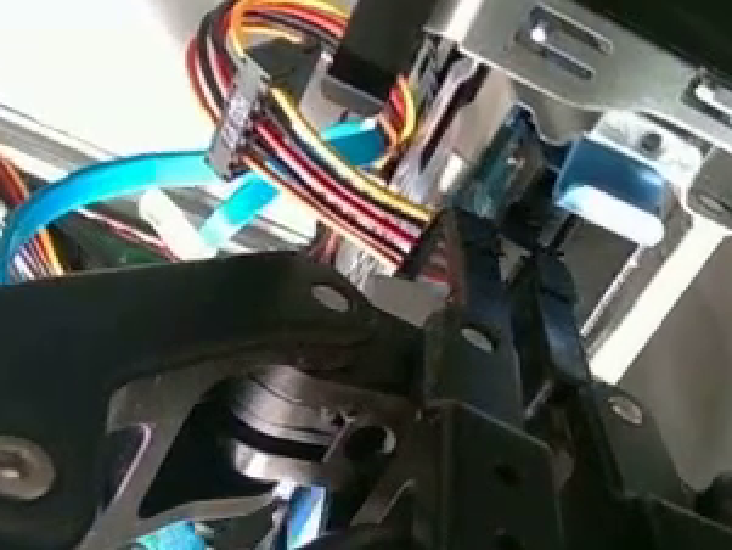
Input: Give an estimate of the distance between the surface at (x=521, y=74) and the surface at (x=283, y=278). (Unit: metres)
Output: ~0.042 m
Input: Please estimate how far the surface at (x=59, y=15) lies from the surface at (x=387, y=541). (Unit: metres)
Output: approx 0.252 m
Input: I'm checking: the surface at (x=499, y=110) further than 0.09 m from the camera?
Output: Yes.
Input: Less than 0.51 m from the camera: is that where the surface at (x=83, y=259) is?
Output: Yes.
Input: How far away does the surface at (x=521, y=74) sit from the point where this was shot in metres?
Output: Somewhere near 0.126 m.
Input: Find the distance between the surface at (x=59, y=15) and the camera. (Unit: metres)
Output: Looks like 0.297 m.
